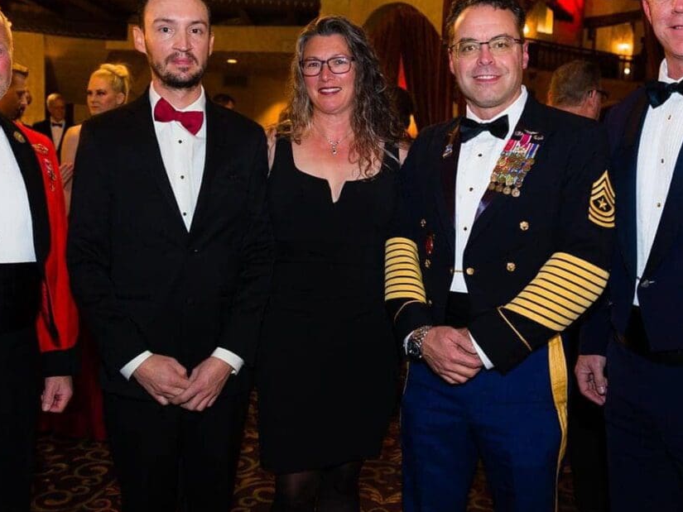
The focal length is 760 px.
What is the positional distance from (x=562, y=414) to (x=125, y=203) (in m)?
1.21

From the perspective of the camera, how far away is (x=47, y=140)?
2.06m

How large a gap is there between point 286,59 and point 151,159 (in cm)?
1227

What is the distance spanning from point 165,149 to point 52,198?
12.7 inches

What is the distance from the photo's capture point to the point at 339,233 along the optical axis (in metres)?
2.10

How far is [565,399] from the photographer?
1.89 metres

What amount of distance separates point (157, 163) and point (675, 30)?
1.27 metres

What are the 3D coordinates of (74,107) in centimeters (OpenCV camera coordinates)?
(-535, -297, 1538)

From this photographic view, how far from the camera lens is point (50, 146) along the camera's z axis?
6.63 ft

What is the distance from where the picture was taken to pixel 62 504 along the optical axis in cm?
332

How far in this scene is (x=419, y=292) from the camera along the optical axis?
1962 mm

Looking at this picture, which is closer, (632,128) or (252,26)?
(632,128)

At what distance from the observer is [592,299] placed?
178 centimetres

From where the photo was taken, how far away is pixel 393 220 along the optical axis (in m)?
2.15

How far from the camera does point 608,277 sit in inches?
72.7

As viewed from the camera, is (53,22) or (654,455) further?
(53,22)

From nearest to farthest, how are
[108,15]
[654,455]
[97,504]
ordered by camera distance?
[654,455], [97,504], [108,15]

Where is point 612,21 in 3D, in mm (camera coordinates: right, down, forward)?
(6699, -5795, 19295)

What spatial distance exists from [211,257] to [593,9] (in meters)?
19.9

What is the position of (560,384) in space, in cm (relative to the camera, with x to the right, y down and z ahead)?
(55, 32, 189)

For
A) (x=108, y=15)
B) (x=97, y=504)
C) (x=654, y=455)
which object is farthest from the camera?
(x=108, y=15)

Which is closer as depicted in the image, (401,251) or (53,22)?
(401,251)

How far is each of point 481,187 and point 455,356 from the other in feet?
1.44
